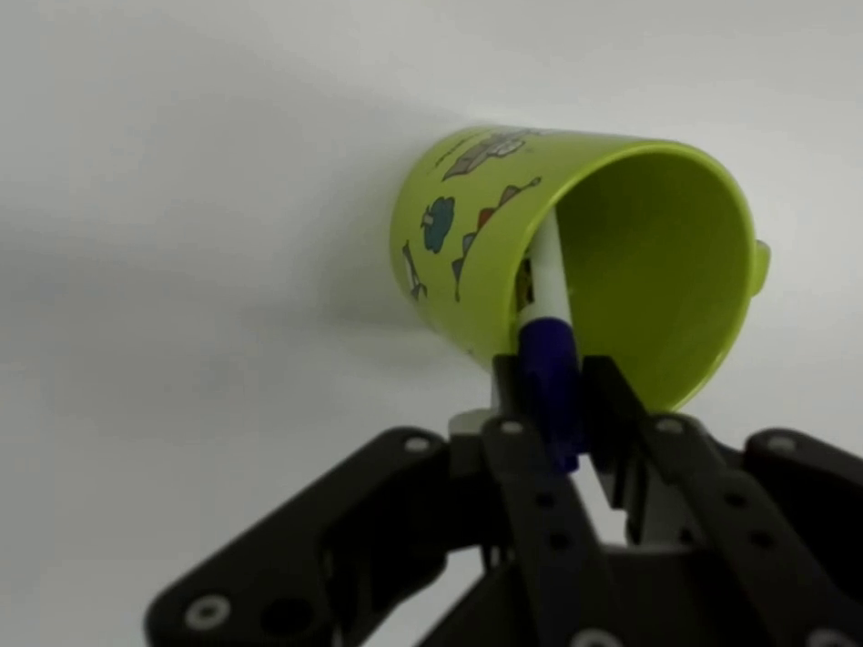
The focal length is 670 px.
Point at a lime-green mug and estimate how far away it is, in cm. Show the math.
Position in the image: (665, 258)
Edge pixels: (396, 206), (749, 298)
Apparent size = √((749 − 396)² + (298 − 206)²) = 365 px
Real size ≈ 11.6 cm
Depth = focal length × real size ÷ apparent size = 670 × 11.6 ÷ 365 = 21.3 cm
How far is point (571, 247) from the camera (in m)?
0.249
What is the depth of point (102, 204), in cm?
20.6
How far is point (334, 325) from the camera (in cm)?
24.7
